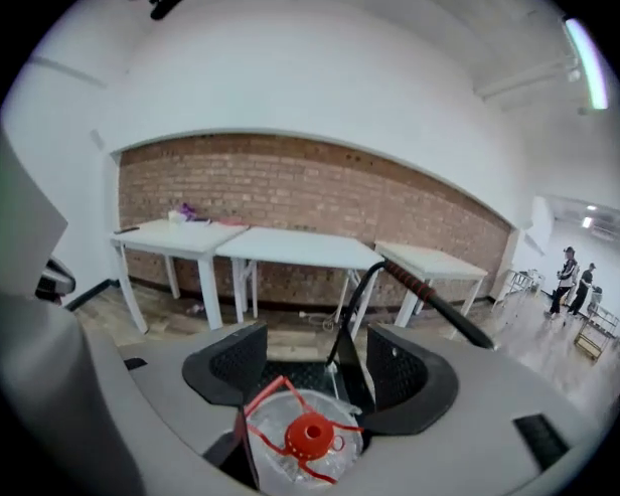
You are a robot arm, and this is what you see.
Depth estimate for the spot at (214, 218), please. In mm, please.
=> Roughly 1082 mm
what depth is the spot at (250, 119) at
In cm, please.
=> Roughly 79.1 cm
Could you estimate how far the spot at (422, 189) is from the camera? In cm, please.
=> Roughly 112.3 cm
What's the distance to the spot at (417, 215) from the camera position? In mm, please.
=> Roughly 1189 mm
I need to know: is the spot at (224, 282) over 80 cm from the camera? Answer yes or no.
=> Yes
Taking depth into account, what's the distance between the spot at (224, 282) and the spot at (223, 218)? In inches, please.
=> Roughly 21.8 in
